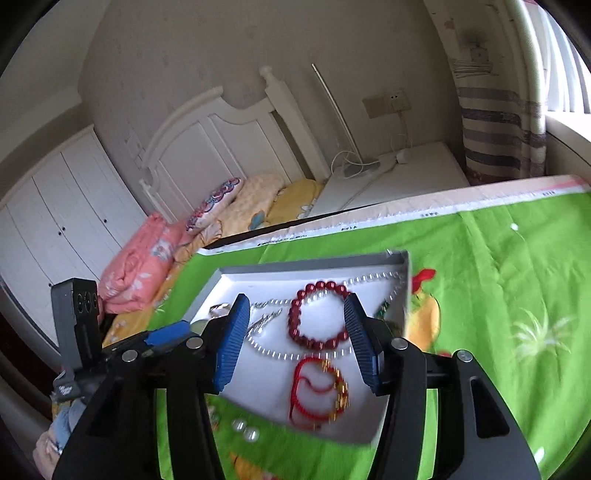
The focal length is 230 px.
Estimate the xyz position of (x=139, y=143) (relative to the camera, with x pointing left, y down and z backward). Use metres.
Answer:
(1.241, -0.791, -1.331)

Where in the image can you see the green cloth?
(498, 295)

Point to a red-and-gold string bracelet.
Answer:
(321, 387)

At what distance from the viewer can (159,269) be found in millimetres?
1020

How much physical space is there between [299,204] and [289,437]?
2.633 ft

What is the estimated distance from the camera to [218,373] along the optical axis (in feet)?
0.220

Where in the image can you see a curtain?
(498,122)

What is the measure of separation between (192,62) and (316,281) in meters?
1.263

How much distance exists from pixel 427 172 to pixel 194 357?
0.732 m

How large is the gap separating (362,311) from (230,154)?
119.3cm

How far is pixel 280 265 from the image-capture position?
0.939 ft

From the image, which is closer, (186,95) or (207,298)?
(207,298)

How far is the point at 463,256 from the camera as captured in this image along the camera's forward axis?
0.611 ft

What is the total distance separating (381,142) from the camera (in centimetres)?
83.4

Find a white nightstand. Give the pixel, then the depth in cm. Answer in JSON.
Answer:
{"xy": [406, 173], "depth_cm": 65.0}

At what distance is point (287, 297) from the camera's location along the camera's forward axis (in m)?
0.266

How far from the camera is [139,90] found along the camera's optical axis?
3.252 feet

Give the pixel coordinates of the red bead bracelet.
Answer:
(319, 314)

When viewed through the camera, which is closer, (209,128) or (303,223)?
(303,223)

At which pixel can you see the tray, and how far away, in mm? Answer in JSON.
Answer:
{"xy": [314, 264], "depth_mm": 259}

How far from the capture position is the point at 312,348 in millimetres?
191

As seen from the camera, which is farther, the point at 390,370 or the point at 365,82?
the point at 365,82

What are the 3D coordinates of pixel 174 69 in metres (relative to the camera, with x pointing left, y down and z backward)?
(0.684, -0.972, -0.845)
